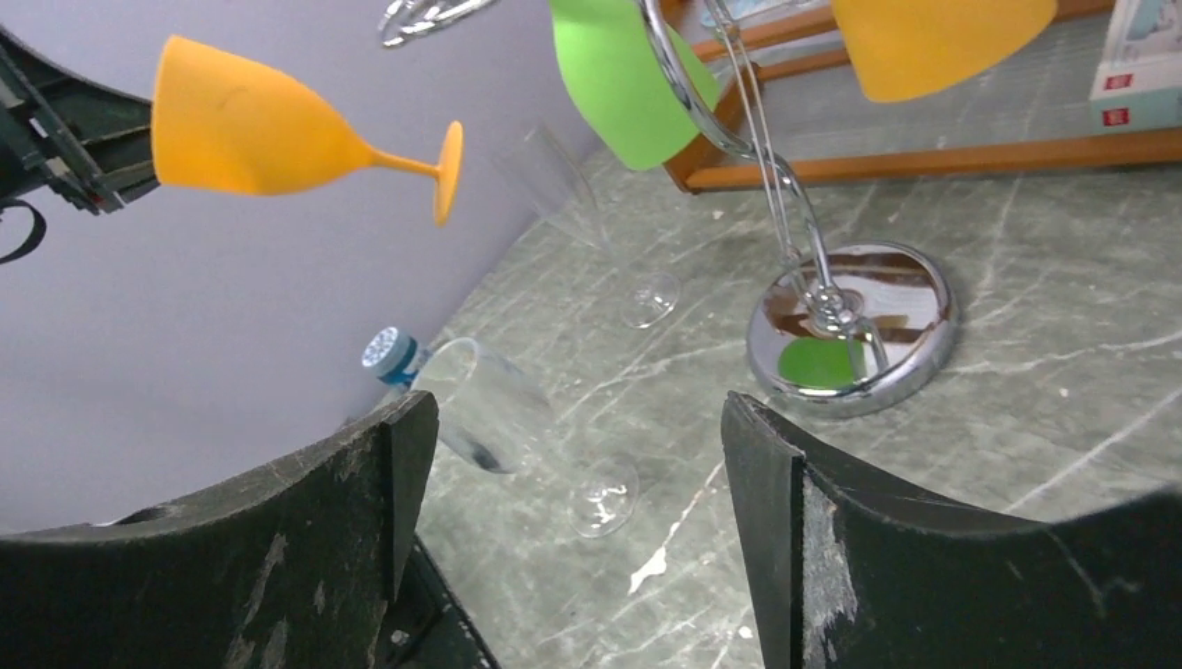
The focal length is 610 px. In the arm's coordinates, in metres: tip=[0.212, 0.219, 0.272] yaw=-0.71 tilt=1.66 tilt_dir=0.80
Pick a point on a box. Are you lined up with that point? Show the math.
Box: at (1139, 73)
Going straight down, the gripper lands: below the image
Offset right in the image ≈ 0.267 m
Offset up in the image ≈ 0.282 m
Image right, in the arm's axes = (cos(yaw), sin(yaw)) = (cos(-0.71), sin(-0.71)) = (0.758, -0.652)
Image up, in the arm's axes = (-sin(yaw), cos(yaw)) = (0.652, 0.758)
Move = offset right * image right + offset up * image up = 0.267 * (0.758, -0.652) + 0.282 * (0.652, 0.758) = (0.386, 0.040) m
New position = tip + move = (0.212, 0.219) + (0.386, 0.040) = (0.598, 0.259) m
Distance to move = sqrt(0.386^2 + 0.040^2) = 0.388 m
Lined up (within 0.02 m)? 0.388 >= 0.02, so no
